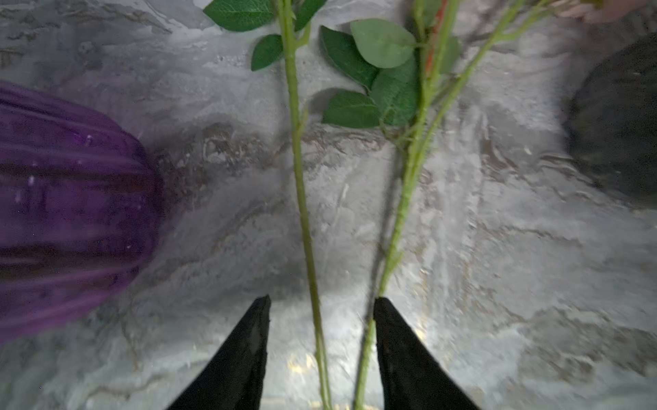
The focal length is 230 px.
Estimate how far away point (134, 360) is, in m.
0.137
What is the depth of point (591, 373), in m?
0.148
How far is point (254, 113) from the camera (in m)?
0.153
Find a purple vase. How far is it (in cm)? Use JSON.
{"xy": [80, 190], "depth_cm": 9.3}
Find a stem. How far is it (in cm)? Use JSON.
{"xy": [286, 35], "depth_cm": 15.0}
